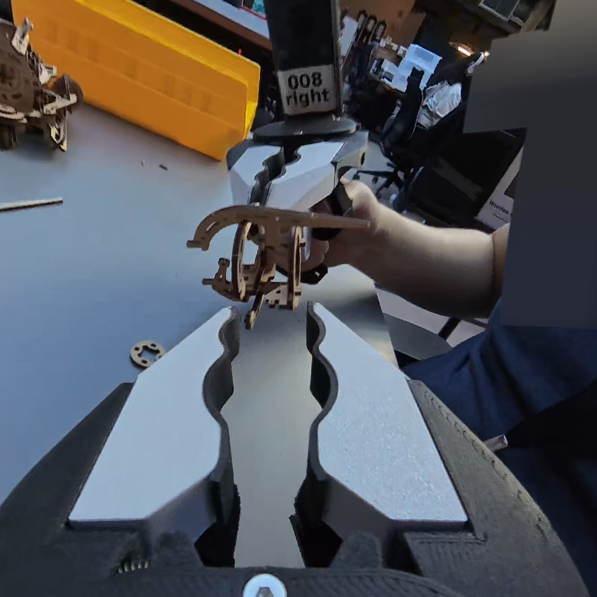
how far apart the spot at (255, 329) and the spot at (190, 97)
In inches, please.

Approximately 14.2 inches

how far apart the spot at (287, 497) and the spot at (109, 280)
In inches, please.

Approximately 7.6 inches

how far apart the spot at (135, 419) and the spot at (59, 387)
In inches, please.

Approximately 5.5 inches

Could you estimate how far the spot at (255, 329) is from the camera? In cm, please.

Approximately 29.0 centimetres

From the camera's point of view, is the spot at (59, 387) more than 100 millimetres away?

Yep

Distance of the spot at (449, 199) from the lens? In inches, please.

Approximately 103.3 inches

